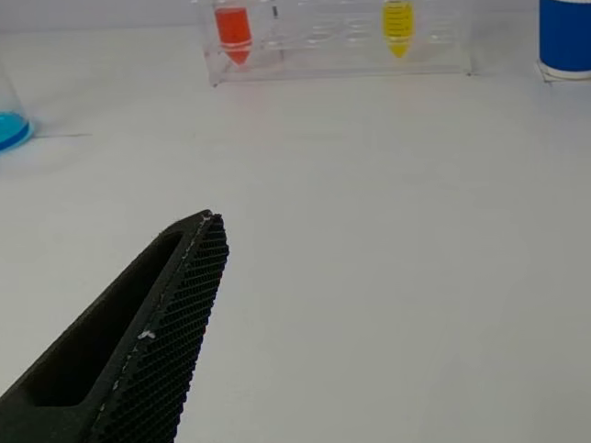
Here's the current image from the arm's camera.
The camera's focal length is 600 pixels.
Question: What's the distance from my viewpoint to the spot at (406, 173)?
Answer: 40.0 cm

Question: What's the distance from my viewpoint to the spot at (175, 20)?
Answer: 72.2 cm

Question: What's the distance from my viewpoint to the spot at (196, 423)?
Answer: 26.1 cm

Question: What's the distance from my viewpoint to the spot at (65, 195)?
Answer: 43.6 cm

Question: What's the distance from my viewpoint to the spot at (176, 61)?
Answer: 62.5 cm

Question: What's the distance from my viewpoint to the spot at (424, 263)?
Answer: 32.3 cm

